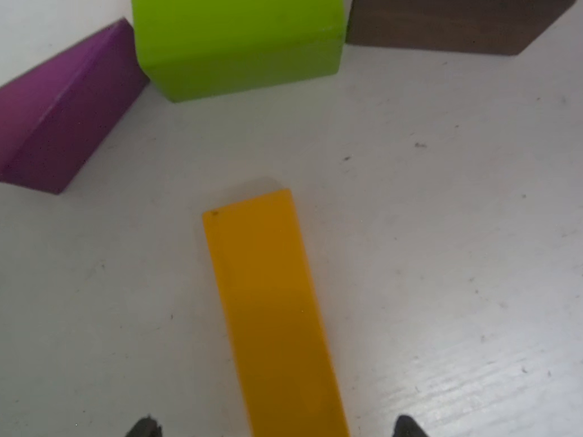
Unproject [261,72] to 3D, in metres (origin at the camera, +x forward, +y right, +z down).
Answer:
(0.122, -0.010, -0.044)

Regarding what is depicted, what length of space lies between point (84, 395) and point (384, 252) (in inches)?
4.49

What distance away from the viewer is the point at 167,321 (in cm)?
13.0

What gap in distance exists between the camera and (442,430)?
125mm

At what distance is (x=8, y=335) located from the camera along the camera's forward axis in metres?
0.131

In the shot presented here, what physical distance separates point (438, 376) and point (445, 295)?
0.025 meters

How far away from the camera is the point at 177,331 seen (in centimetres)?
13.0

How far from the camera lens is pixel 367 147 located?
13.3 cm

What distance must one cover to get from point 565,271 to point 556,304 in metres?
0.011

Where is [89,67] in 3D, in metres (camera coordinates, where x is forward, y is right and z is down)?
(0.110, -0.060, -0.042)

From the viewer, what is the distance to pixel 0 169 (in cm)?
10.7

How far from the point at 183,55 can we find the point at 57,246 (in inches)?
3.14

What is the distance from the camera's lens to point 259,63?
0.383ft

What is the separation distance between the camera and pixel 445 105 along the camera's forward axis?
0.133 metres

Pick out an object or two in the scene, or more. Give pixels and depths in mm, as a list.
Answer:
- yellow bar [280,352]: 115 mm
